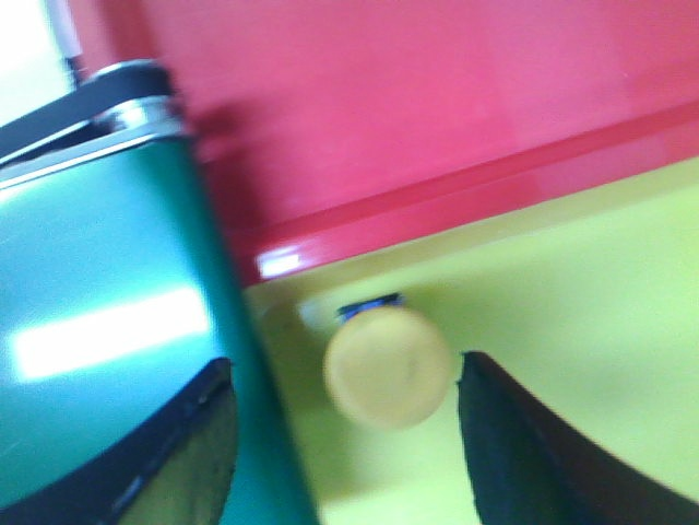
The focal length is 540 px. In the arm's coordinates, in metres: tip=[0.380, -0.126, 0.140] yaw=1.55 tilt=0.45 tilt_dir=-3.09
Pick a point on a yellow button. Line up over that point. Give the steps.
Yellow button: at (389, 360)
Spot straight below the gripper: (363, 369)
Error right in the picture ≈ 0.008 m
Error up in the picture ≈ 0.003 m
Picture right, in the arm's axes = (cos(yaw), sin(yaw)) = (cos(1.55), sin(1.55)) = (0.021, 1.000)
Picture up, in the arm's axes = (-sin(yaw), cos(yaw)) = (-1.000, 0.021)
Move = error right × picture right + error up × picture up = 0.008 × (0.021, 1.000) + 0.003 × (-1.000, 0.021) = (-0.003, 0.008) m
New position = tip + move = (0.380, -0.126) + (-0.003, 0.008) = (0.377, -0.118) m
Distance to move = √((-0.003)² + 0.008²) = 0.009 m
Already lined up (within 0.02 m)? 0.009 < 0.02, so yes
